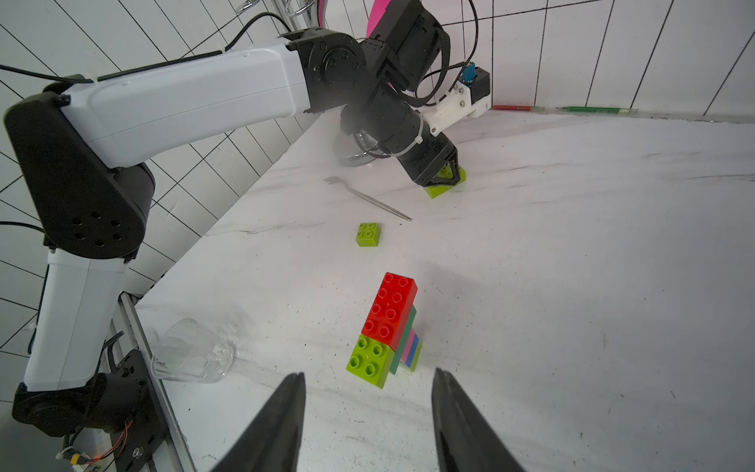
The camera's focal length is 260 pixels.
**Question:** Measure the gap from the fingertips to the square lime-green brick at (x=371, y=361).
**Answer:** 14.3 cm

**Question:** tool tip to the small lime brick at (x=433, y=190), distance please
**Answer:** 37.3 cm

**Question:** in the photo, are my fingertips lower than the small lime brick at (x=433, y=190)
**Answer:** yes

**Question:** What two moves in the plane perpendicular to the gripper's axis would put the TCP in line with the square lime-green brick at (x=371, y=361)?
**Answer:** right: 0.2 cm, then down: 10.5 cm

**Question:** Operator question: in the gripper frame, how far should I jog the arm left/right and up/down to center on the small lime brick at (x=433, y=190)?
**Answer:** right: 10.5 cm, then down: 4.3 cm

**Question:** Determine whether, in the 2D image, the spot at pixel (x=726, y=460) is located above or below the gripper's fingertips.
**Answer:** below

